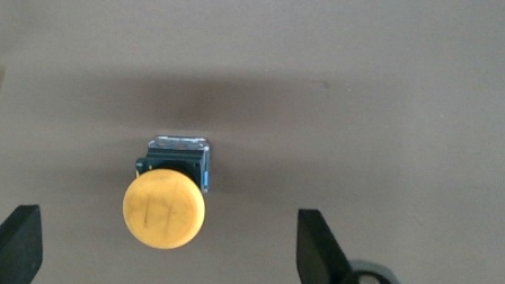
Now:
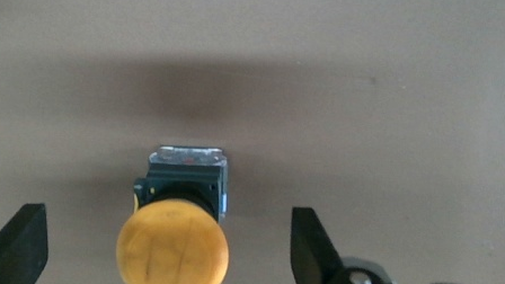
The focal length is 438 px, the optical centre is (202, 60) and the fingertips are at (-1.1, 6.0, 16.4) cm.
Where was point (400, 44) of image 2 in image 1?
[346, 56]
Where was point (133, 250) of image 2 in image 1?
[135, 204]
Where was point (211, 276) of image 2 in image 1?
[192, 223]
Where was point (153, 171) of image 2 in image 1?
[151, 153]
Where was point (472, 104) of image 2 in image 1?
[404, 103]
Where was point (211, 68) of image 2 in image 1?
[197, 74]
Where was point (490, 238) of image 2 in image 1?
[421, 211]
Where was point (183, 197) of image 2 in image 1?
[172, 168]
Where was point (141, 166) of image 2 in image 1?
[142, 151]
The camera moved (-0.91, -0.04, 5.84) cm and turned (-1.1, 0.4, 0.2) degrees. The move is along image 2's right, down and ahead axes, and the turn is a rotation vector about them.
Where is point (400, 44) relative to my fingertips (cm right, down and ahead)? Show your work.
In image 1: (346, 56)
Lens distortion: small
With the camera's turn undone = (346, 56) rotated by (1.1, -0.4, -0.2) degrees = (343, 47)
Shift in x = 343 - 400 = -57 px
Pixels from centre = 343 - 202 = 141 px
Depth = (focal length × move right - pixels from centre × move ahead) / shift = (438 × (-0.91) - 141 × 5.84) / (-57) = (-398.58 - 823.44) / (-57) = -1222.02 / (-57) = 21.4 cm
Right of the camera = (x - centre x) × depth / focal length = (400 - 202) × 21.4 / 438 = 9.7 cm
Down from the camera = (y - centre y) × depth / focal length = (44 - 60) × 21.4 / 438 = -0.8 cm
From the fingertips = (right, down, depth) - fingertips = (9.7, -0.8, 21.4) - (-1.1, 6.0, 16.4) = (10.8, -6.8, 5.0) cm
Would the fingertips close on that exact spot? no
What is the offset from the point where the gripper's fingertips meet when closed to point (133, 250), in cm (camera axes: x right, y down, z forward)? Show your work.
In image 1: (135, 204)
Lens distortion: small
With the camera's turn undone = (135, 204) rotated by (1.1, -0.4, -0.2) degrees = (133, 195)
Shift in y = 195 - 250 = -55 px
Pixels from centre = 195 - 60 = 135 px
Depth = (focal length × move down - pixels from centre × move ahead) / shift = (438 × (-0.04) - 135 × 5.84) / (-55) = (-17.52 - 788.4) / (-55) = -805.92 / (-55) = 14.7 cm
Right of the camera = (x - centre x) × depth / focal length = (133 - 202) × 14.7 / 438 = -2.3 cm
Down from the camera = (y - centre y) × depth / focal length = (250 - 60) × 14.7 / 438 = 6.4 cm
From the fingertips = (right, down, depth) - fingertips = (-2.3, 6.4, 14.7) - (-1.1, 6.0, 16.4) = (-1.2, 0.4, -1.7) cm
Would the fingertips close on that exact spot? yes
